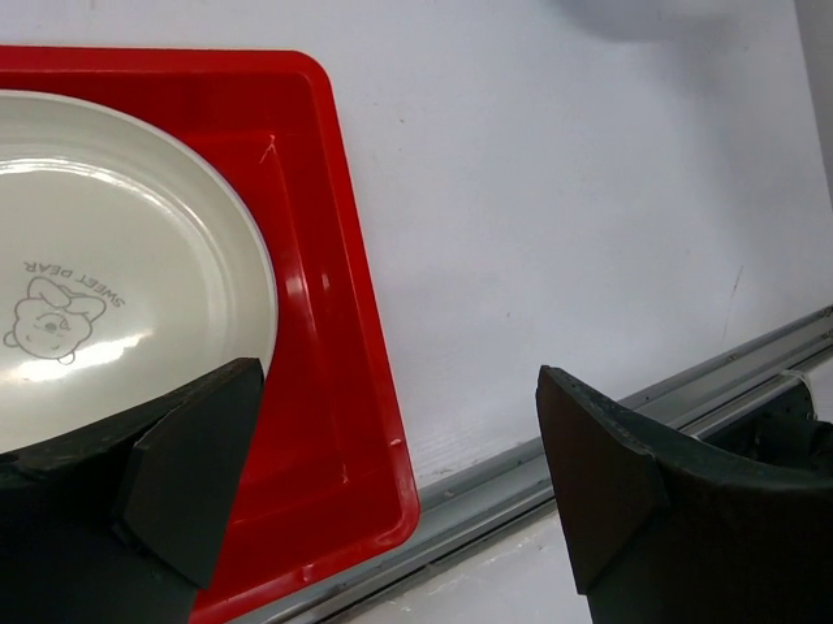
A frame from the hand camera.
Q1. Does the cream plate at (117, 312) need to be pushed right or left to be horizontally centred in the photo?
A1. right

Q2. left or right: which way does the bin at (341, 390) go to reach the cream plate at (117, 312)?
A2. left

